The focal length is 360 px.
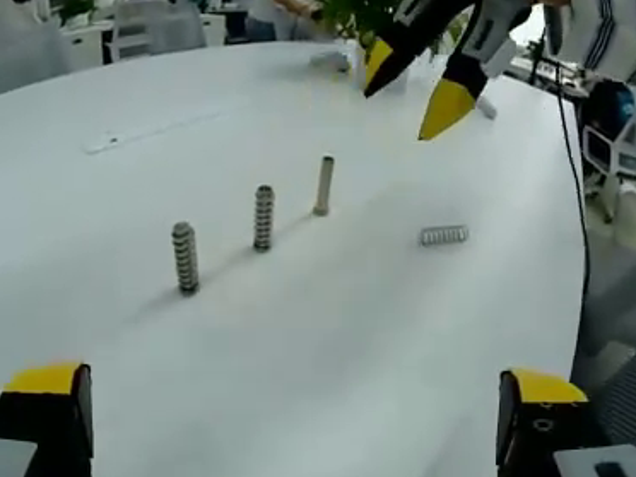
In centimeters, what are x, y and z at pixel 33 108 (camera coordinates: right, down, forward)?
(-58.5, -25.5, 53.8)

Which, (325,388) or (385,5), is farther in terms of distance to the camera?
(385,5)

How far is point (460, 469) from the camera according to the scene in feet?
0.55

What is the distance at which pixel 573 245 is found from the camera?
0.37 m

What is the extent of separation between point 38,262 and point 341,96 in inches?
25.64

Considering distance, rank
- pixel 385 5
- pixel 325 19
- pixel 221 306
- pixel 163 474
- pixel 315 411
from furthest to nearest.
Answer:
pixel 325 19
pixel 385 5
pixel 221 306
pixel 315 411
pixel 163 474

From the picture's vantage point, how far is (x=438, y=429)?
18.9 cm

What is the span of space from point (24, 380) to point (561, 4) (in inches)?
14.99

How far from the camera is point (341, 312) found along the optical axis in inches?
10.25

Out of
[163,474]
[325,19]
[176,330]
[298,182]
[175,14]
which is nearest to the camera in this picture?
[163,474]

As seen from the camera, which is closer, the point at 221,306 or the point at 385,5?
the point at 221,306

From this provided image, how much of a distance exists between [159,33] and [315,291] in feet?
8.68

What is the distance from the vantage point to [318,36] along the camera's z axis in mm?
1453

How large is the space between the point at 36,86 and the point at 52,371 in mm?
983

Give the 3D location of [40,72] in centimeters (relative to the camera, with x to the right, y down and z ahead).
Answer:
(-88.5, -51.0, 81.0)

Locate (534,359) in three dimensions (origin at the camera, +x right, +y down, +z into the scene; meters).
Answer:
(0.168, 0.097, 0.234)

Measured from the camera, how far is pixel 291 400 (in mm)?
199

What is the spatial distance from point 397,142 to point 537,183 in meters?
0.24

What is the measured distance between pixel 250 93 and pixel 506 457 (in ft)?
2.36

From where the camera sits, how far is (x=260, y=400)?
196mm

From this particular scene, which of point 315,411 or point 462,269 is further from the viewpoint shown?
point 462,269

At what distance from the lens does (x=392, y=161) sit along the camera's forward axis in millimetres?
484

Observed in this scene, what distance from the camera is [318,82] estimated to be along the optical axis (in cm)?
80.1
